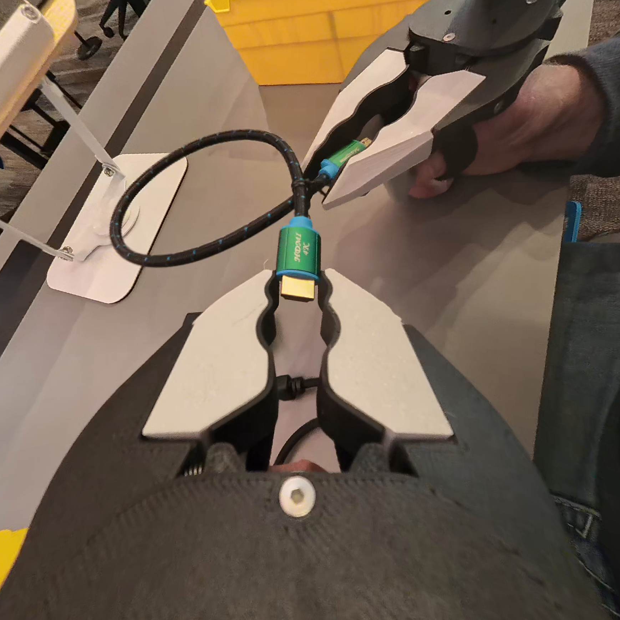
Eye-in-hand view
Question: Depth reading at the spot at pixel [98, 360] in millimeters?
Answer: Around 323 millimetres

Question: Depth reading at the spot at pixel [603, 267] in millimeters?
Answer: Around 260 millimetres

Question: Depth reading at the spot at pixel [147, 314] in millimeters?
Answer: Around 323 millimetres

Question: Depth reading at the spot at pixel [471, 361] in millimeters?
Answer: Around 221 millimetres

Question: Depth reading at the spot at pixel [327, 450] in millimeters?
Answer: Around 231 millimetres

Question: Depth reading at the spot at pixel [363, 412] in millimeters?
Answer: Around 68 millimetres

